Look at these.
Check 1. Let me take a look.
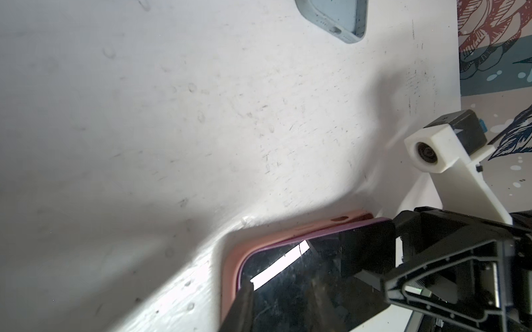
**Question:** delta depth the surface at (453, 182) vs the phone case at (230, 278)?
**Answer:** 61 mm.

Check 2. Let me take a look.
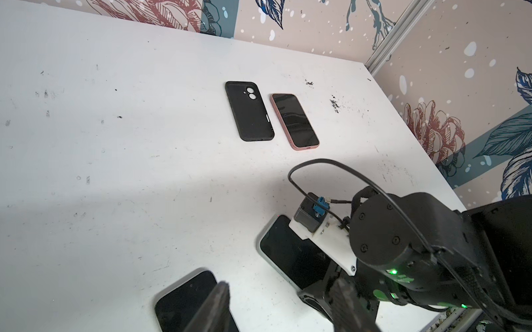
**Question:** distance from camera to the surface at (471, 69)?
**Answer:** 588 mm.

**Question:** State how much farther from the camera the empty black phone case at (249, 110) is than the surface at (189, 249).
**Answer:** 166 mm.

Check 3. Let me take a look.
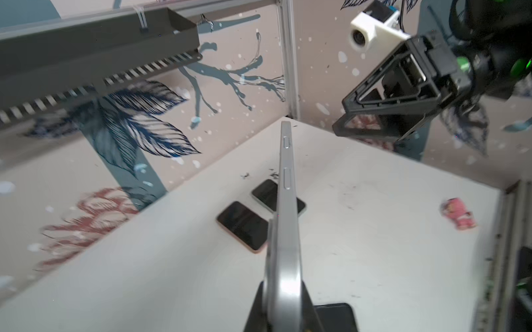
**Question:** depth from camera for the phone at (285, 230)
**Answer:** 78 mm.

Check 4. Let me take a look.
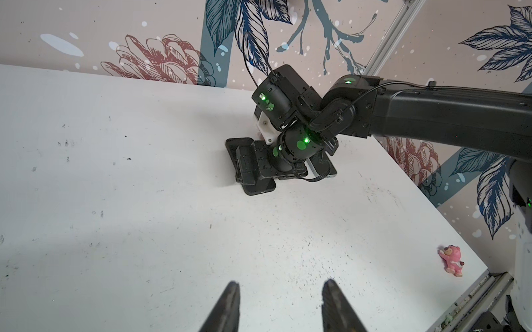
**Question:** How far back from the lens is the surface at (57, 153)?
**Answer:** 392 mm.

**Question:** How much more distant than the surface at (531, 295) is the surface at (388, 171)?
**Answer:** 428 mm.

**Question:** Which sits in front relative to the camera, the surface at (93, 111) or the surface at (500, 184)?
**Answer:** The surface at (93, 111).

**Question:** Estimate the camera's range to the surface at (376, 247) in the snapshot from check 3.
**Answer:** 454 mm.

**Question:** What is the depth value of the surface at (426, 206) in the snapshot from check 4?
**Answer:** 648 mm.

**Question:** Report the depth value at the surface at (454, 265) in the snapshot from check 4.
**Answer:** 500 mm.

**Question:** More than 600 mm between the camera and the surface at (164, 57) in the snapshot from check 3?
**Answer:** No.

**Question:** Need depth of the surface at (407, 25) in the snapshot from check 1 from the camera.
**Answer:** 246 mm.

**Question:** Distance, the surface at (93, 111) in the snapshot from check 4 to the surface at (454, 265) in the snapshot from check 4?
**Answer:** 850 mm.

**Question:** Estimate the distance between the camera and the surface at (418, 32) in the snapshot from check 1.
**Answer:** 266 mm.

